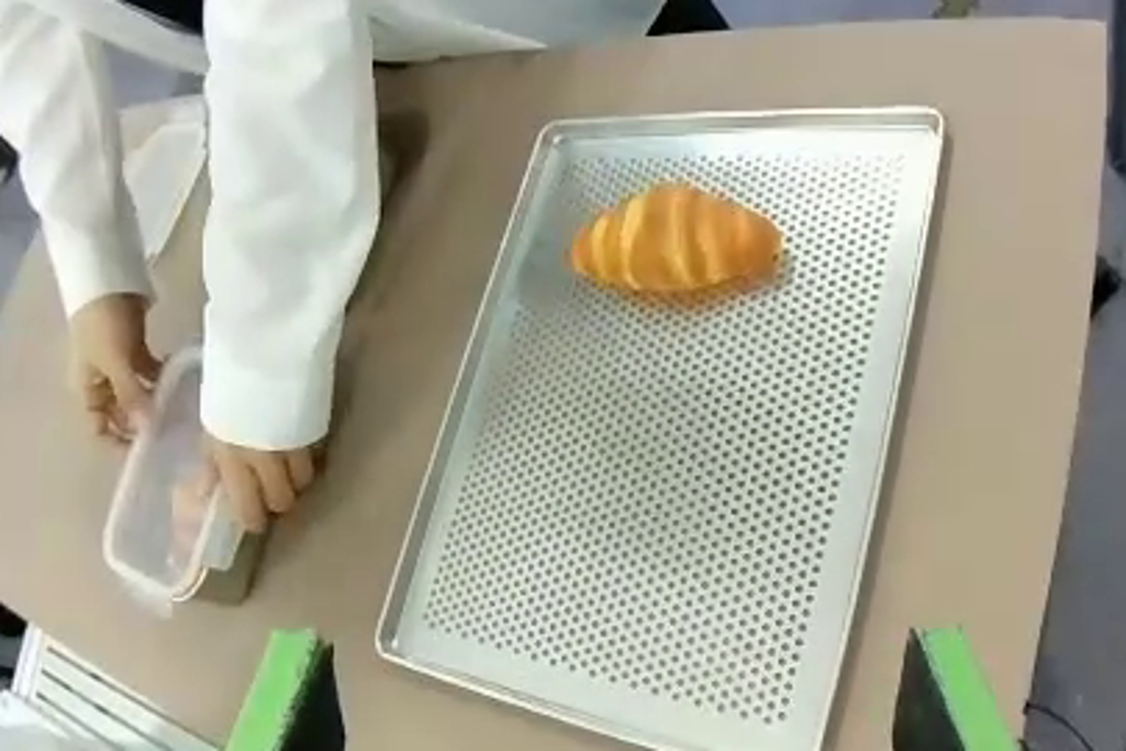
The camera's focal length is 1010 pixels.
object width the golden croissant-shaped bread: 7 centimetres
depth to the golden croissant-shaped bread: 61 centimetres
depth of the perforated tray: 59 centimetres
